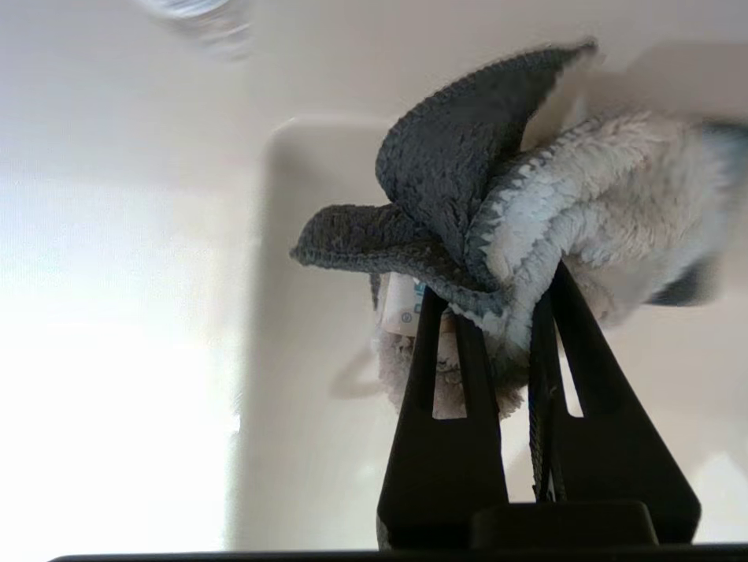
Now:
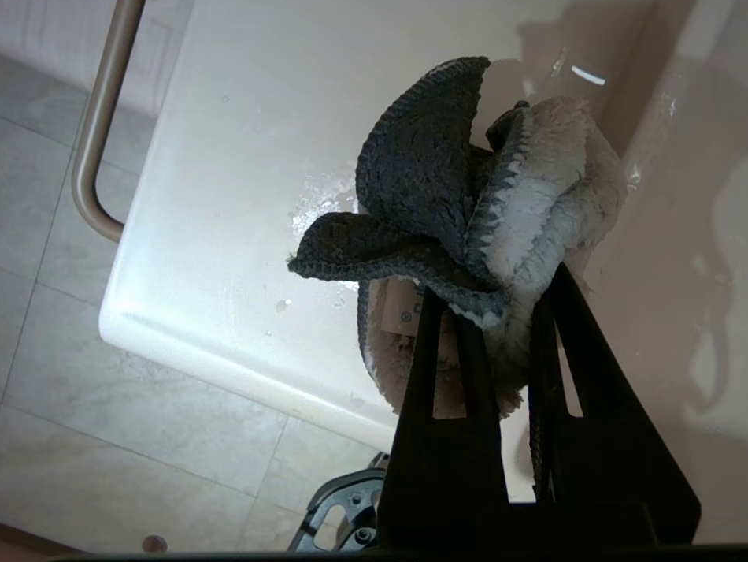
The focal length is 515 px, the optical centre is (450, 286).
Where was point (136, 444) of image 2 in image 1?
out of view
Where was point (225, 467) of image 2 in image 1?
out of view
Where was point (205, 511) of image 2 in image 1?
out of view
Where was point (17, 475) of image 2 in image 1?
out of view
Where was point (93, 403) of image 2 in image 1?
out of view
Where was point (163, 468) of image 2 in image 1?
out of view
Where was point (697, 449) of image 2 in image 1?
out of view
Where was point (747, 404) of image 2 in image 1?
out of view
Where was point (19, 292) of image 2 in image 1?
out of view
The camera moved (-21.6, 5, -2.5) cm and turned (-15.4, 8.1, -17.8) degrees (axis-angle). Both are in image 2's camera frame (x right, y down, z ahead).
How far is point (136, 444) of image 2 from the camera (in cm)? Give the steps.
Match in image 1: out of view, so can't triangulate
Depth ≈ 122.4 cm
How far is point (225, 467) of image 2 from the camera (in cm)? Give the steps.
Match in image 1: out of view, so can't triangulate
Depth ≈ 123.7 cm
